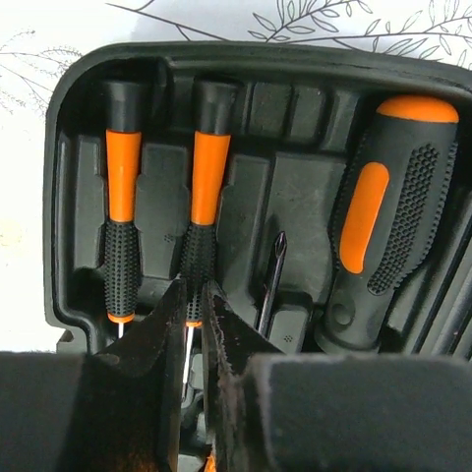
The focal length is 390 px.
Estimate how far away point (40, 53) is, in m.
0.14
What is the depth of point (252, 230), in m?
0.13
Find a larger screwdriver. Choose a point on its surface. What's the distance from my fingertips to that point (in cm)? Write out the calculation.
Where the fingertips would meet: at (194, 288), depth ≈ 14.9 cm
Larger screwdriver: at (392, 197), depth ≈ 11.7 cm
Ahead = object depth - fingertip depth = 11.7 - 14.9 = -3.2 cm
Right of the fingertips ≈ 6.1 cm
Down from the fingertips ≈ -3.2 cm
Total distance = sqrt(ahead^2 + right^2 + down^2) = sqrt((-3.2)^2 + 6.1^2 + (-3.2)^2) = 7.6 cm
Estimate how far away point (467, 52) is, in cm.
12.7
